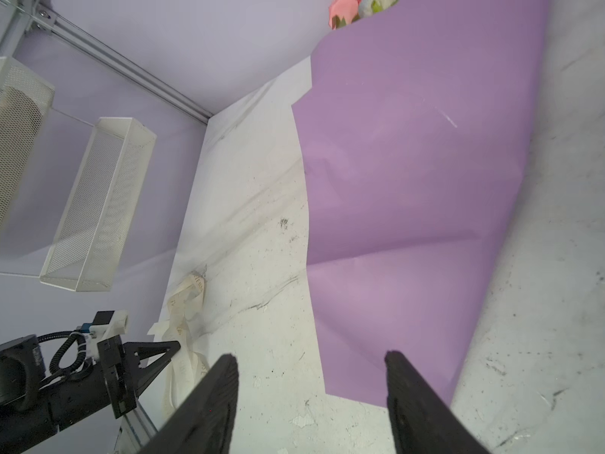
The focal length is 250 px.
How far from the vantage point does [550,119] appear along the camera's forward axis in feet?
0.692

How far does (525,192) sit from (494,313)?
0.328 feet

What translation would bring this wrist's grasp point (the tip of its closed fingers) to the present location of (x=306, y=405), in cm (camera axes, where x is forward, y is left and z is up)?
(20.9, -0.4, -14.8)

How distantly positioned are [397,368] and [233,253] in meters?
0.437

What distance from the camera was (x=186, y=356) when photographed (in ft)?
1.685

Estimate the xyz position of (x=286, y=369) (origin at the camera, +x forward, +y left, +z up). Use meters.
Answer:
(0.339, 0.020, -0.173)

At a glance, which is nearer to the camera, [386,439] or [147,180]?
[386,439]

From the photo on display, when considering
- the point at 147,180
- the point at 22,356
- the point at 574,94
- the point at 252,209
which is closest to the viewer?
the point at 574,94

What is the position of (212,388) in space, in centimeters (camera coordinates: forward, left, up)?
(7.6, 2.6, -4.4)

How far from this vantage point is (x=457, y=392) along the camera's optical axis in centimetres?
21.3

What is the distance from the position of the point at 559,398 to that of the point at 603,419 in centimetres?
2.0

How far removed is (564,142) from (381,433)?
28.6cm

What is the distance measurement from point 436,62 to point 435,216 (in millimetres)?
145

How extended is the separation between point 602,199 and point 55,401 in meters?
0.583

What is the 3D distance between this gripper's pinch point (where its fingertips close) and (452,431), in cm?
4.9

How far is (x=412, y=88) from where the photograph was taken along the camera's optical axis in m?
0.258

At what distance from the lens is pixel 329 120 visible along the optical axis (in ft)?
1.051

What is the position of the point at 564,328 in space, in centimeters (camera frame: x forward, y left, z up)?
(17.9, -18.7, -6.7)

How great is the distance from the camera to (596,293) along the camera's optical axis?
0.172 metres

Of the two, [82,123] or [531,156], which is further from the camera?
[82,123]

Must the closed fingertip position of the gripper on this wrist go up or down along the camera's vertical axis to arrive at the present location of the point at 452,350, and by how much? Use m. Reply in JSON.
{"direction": "down", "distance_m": 0.048}

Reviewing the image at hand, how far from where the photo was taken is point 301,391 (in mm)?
315

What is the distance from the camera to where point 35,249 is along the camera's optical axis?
1.720 feet

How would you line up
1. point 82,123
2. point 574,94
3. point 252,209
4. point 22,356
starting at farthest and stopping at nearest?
point 82,123
point 252,209
point 22,356
point 574,94

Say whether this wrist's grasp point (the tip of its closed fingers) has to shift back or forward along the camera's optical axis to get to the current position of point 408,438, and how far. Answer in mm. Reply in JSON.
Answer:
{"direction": "back", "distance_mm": 18}

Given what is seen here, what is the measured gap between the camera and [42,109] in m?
0.457

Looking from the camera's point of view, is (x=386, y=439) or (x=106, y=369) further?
(x=106, y=369)
